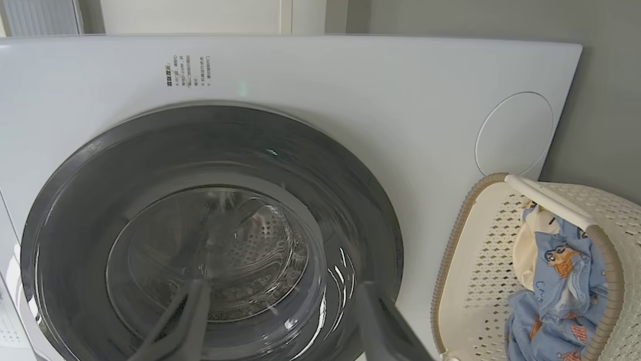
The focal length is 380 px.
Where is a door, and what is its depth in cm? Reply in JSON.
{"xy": [89, 208], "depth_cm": 40.7}
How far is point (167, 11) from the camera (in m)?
1.12
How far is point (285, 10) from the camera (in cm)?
106.7
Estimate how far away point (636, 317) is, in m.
0.32
